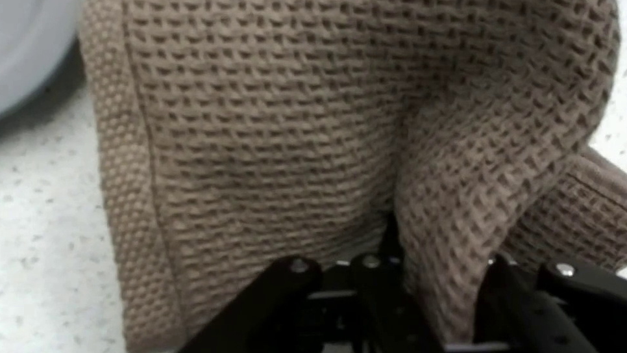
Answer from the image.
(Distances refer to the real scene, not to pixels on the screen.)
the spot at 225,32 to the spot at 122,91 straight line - 3 cm
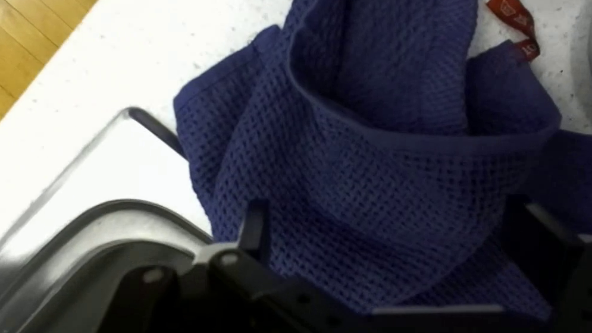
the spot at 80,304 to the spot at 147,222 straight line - 7 cm
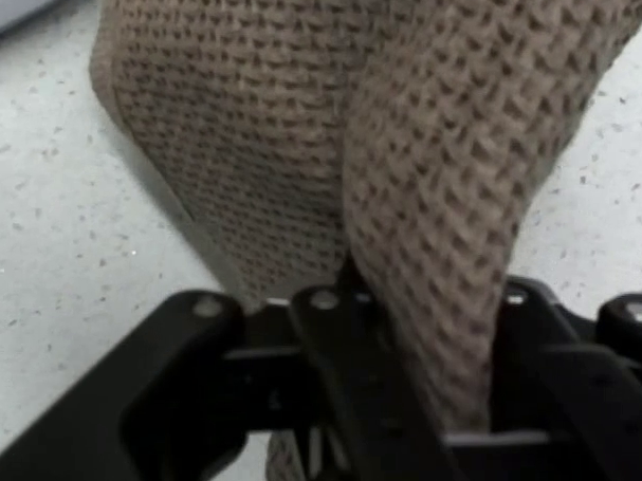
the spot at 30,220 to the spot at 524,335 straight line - 21 cm
